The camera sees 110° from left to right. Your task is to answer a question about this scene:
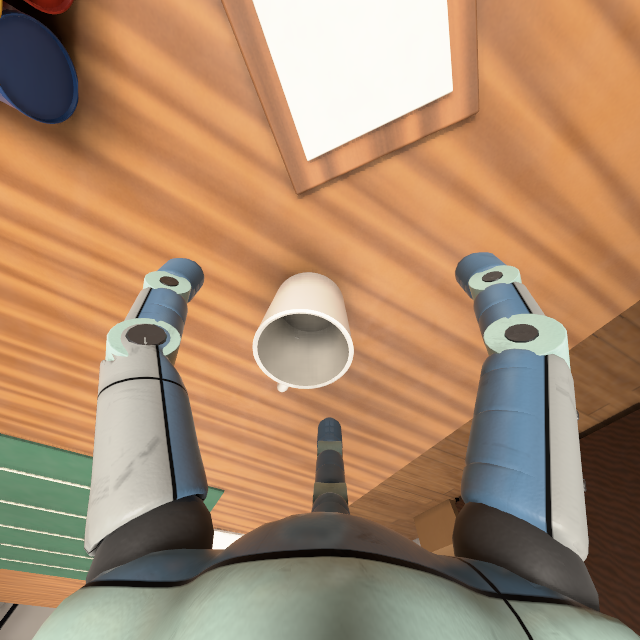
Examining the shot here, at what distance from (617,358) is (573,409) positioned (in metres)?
1.973

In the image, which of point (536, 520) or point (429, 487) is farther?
point (429, 487)

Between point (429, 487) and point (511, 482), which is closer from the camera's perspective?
point (511, 482)

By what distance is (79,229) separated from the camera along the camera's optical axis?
23.6cm

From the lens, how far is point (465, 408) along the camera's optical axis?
0.364 metres

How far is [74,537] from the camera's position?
2.276ft

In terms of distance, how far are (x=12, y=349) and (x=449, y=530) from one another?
2.929 meters

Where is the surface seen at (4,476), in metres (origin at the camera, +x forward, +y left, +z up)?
(0.506, 0.708, -0.351)

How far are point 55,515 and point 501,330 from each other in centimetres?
108.5

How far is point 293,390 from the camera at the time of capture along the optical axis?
0.352 meters

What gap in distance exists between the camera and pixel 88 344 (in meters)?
0.314

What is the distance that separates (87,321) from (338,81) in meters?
0.386

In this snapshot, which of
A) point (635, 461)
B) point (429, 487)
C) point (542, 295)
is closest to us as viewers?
point (542, 295)

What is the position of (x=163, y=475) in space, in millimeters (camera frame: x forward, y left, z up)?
(44, 31, -30)

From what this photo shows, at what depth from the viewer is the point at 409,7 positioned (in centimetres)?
15.0

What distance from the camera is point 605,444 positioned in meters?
1.430

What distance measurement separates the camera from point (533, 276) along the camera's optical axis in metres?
0.251

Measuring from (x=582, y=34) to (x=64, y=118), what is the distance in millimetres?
395

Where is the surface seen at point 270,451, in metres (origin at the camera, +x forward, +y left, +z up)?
(0.440, 0.097, -0.257)

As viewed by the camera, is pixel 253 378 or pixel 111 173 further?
pixel 253 378

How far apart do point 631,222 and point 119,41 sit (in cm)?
47.1

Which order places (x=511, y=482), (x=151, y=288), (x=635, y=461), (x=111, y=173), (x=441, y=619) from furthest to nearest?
(x=635, y=461), (x=111, y=173), (x=151, y=288), (x=511, y=482), (x=441, y=619)

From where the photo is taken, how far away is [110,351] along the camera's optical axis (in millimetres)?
60
